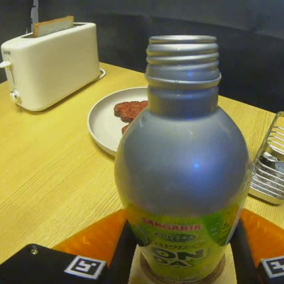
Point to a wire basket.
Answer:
(283,159)

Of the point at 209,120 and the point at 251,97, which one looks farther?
the point at 251,97

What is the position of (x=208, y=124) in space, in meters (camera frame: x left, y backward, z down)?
(-0.024, -0.076, -0.007)

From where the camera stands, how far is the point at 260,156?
23.3 cm

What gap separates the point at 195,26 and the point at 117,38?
0.290 m

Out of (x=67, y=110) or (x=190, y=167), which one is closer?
(x=190, y=167)

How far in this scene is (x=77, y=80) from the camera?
18.72 inches

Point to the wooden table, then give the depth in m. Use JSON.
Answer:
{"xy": [22, 169], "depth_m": 0.309}

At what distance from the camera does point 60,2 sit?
70.0cm

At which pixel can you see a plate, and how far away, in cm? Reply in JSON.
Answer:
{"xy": [108, 126], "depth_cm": 37.0}

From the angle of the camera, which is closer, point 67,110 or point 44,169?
point 44,169

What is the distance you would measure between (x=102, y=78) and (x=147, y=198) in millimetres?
519

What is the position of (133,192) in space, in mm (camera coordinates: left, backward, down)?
(4, -85, 23)

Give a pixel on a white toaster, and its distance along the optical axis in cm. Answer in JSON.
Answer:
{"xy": [52, 64], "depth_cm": 39.1}

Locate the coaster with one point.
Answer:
(181, 283)

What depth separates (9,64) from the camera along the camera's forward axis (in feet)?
1.142

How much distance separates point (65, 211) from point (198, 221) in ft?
0.712

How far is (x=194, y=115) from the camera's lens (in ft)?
0.248

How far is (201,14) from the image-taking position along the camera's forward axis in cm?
45.5

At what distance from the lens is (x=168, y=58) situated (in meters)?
0.068

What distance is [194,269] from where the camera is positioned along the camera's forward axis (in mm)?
116

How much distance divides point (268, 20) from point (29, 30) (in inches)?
40.11

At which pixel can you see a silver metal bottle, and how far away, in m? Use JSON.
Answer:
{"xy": [181, 156], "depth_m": 0.074}
